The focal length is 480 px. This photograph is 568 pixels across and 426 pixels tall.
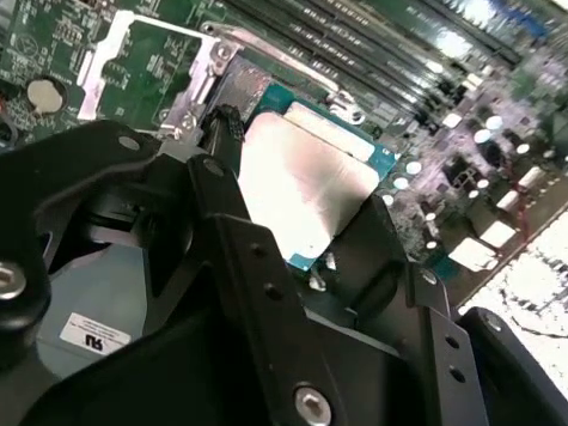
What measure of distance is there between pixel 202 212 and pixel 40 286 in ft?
0.12

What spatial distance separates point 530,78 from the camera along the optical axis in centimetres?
26.1

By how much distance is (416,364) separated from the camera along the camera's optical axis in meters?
0.09

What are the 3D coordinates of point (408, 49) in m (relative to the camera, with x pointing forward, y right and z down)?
(0.251, 0.065, -0.086)

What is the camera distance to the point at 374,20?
244 millimetres

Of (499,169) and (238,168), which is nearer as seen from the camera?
(238,168)

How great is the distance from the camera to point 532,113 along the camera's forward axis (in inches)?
10.69

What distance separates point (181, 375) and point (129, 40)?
22.8cm

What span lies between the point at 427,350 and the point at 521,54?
8.62 inches

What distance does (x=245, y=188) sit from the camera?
0.488 feet

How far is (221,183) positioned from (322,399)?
0.06m

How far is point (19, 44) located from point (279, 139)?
0.20 metres

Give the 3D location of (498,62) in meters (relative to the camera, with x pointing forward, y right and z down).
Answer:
(0.253, 0.113, -0.079)

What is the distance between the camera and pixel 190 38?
0.823 ft

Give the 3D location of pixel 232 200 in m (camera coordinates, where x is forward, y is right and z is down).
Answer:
(0.105, -0.012, -0.003)

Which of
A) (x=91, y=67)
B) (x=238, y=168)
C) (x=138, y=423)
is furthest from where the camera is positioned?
(x=91, y=67)

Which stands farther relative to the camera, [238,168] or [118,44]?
[118,44]

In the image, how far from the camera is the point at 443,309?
0.11 m

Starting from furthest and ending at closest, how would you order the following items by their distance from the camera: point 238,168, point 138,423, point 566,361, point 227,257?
point 566,361 > point 238,168 > point 227,257 > point 138,423

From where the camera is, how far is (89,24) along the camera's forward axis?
0.25 meters

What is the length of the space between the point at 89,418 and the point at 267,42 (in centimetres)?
22.6

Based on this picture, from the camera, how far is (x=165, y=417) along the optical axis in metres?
0.06
